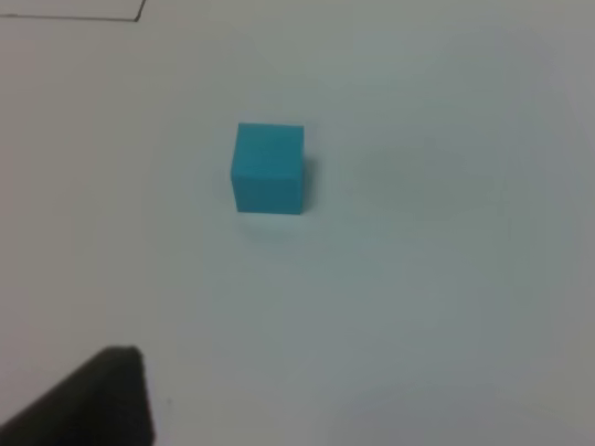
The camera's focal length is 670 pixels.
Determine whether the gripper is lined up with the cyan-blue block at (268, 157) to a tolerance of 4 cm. No
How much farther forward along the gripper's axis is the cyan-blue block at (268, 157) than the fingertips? 0.277 m
